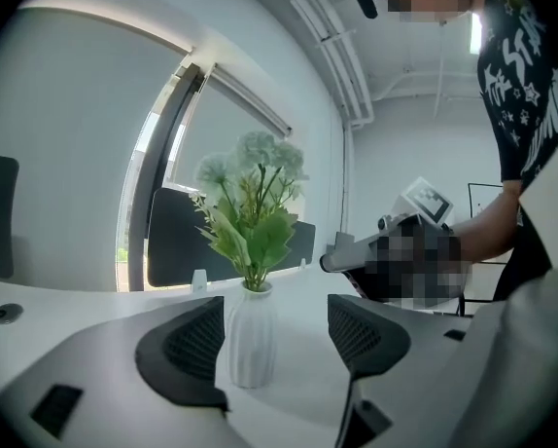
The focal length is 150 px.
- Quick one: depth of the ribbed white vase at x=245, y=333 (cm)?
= 12.3
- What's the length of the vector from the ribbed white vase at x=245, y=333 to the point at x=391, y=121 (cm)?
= 302.8
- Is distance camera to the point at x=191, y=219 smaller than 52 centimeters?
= yes
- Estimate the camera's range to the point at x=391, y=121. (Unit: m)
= 1.755
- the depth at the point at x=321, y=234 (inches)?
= 47.7
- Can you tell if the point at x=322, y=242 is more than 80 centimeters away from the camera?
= yes
